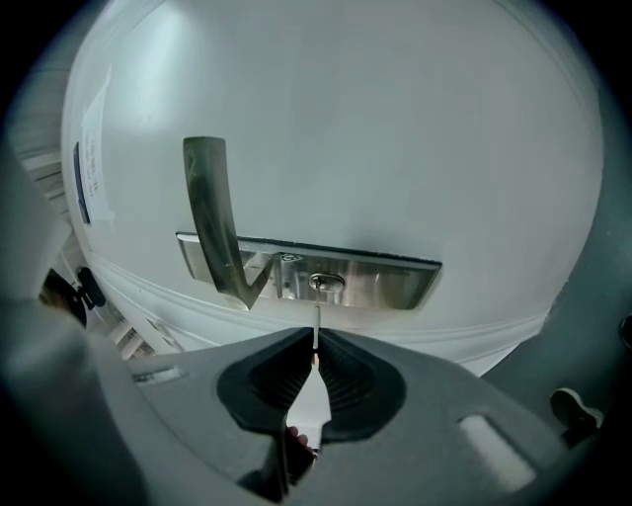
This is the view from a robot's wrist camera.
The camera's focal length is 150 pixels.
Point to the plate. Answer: 396,282
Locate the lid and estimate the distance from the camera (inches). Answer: Not visible
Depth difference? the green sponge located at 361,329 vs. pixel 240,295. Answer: Not in view
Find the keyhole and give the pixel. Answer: 326,284
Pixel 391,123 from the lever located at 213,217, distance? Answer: 5.6 inches
